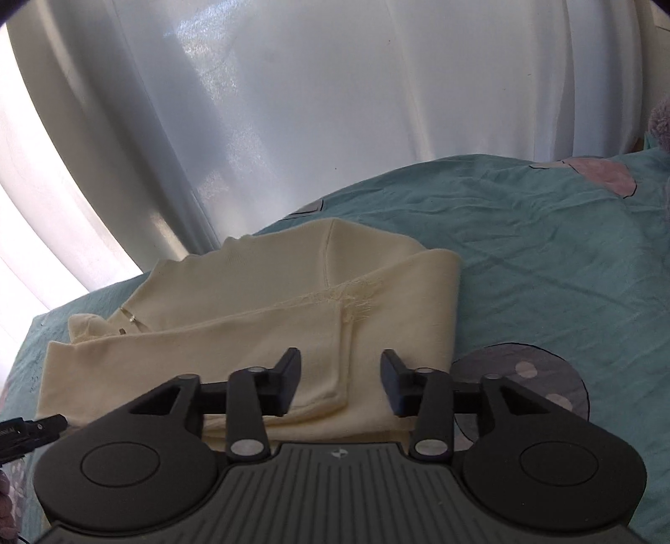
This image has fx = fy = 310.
Along the camera's viewing axis, the sheet seen at (565, 260) is 19 cm out.
Pixel (465, 430) sits 13 cm from the camera.
Depth-wise, pixel (100, 245) exceeds pixel (173, 282) by 9 cm.
From the viewpoint of this photo, pixel (436, 250) is 20 cm away.
In the depth comparison of pixel (429, 32) and pixel (212, 388), the closer one is pixel (212, 388).
A straight line from pixel (436, 250) to the sheet seen at (565, 260) would be 11 cm long.
The z-distance from the camera to pixel (544, 168) is 26 cm.
